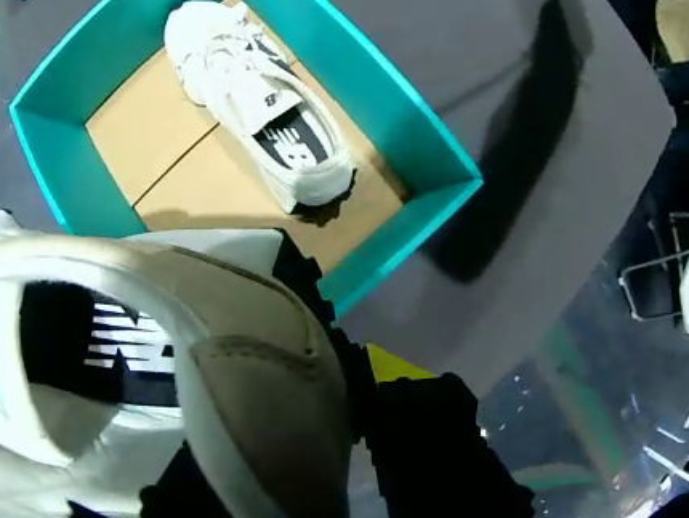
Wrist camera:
Of the point at (x=273, y=116) and the point at (x=417, y=265), the one nearer the lens is the point at (x=273, y=116).
Of the point at (x=519, y=154) and the point at (x=628, y=319), the one nearer the lens is the point at (x=519, y=154).
The distance from the camera to the point at (x=590, y=246) comes out to 430 mm.
The distance separating the point at (x=628, y=319) and the point at (x=446, y=307) is roughly 1784 mm.
The range from the camera to the point at (x=446, y=307) is 411 mm.
From the lens, the point at (x=354, y=222) is about 378 mm away.
Measured point to point, the point at (x=273, y=116) and the point at (x=354, y=222) are 155 mm apart.
